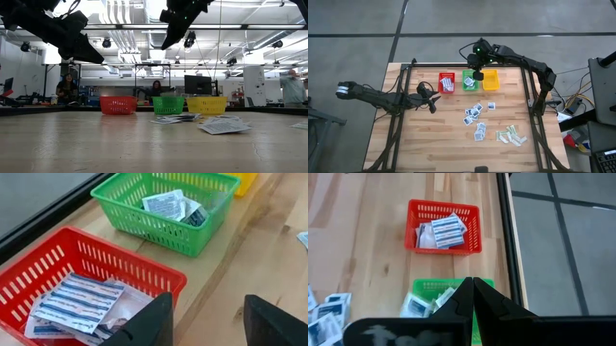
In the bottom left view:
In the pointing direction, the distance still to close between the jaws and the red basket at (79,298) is 0.139 m.
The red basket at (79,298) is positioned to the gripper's left.
